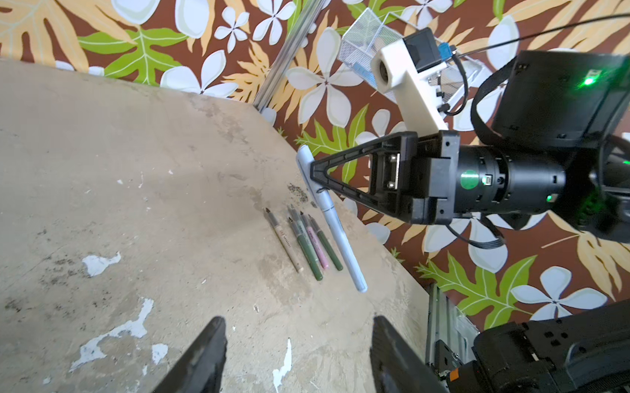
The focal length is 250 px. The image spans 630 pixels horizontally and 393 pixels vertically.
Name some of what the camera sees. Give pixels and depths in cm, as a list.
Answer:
- table (98,163): 29.5 cm

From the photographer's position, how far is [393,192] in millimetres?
208

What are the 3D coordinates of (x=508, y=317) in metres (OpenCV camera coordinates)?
(0.459, 0.270, 0.637)

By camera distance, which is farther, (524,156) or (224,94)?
(224,94)

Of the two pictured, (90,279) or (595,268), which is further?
(595,268)

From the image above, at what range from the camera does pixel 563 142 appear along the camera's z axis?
0.634 ft

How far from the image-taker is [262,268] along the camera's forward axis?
0.35 m

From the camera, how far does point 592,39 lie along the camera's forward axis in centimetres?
49.0

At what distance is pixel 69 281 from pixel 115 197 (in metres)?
0.10

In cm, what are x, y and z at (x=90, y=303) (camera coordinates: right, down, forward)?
(-19.4, 8.6, 20.5)

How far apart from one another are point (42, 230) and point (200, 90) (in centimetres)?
50.5

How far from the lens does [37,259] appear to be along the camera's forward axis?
200 millimetres

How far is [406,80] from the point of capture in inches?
8.37

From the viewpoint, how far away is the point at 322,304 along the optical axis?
38.2 centimetres

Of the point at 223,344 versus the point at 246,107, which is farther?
the point at 246,107

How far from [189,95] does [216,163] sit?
0.22 metres

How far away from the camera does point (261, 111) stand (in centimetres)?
83.6

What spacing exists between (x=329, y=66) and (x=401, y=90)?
0.57 metres
